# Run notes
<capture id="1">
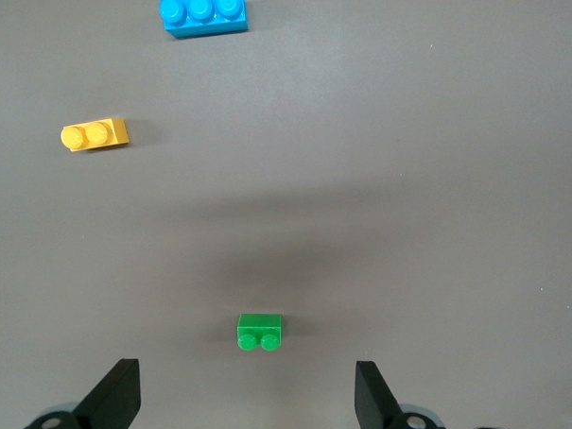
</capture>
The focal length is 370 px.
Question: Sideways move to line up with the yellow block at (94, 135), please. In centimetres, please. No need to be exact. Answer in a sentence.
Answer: To be in line with the yellow block at (94, 135), the fingertips should slide 21 centimetres to the left.

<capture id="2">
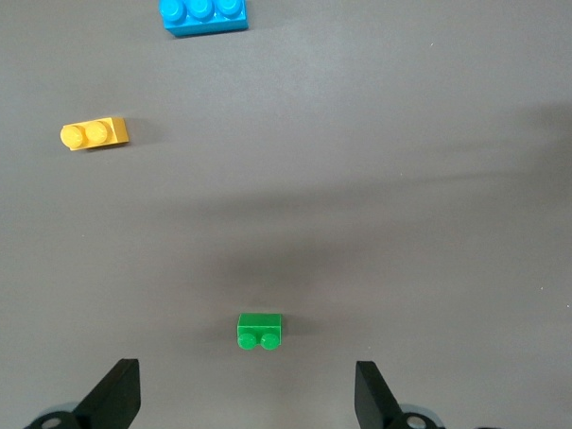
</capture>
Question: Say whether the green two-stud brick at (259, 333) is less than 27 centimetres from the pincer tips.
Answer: No.

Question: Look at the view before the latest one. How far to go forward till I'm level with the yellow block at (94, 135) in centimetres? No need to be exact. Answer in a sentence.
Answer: The gripper's remaining advance to be level with the yellow block at (94, 135) is 30 centimetres.

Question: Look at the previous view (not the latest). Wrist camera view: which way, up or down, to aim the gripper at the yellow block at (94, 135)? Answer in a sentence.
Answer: To point straight at the yellow block at (94, 135), the robot's hand shifts in its camera picture up.

